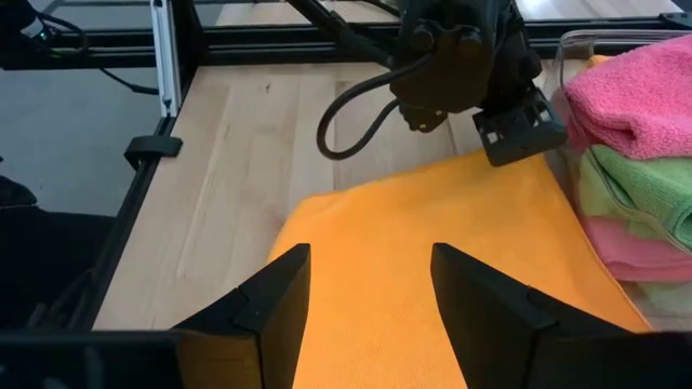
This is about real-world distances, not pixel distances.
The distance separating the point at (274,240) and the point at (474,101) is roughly 21.2cm.
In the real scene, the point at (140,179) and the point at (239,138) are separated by 11.7cm, point to point.
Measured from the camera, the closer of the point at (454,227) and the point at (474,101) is the point at (474,101).
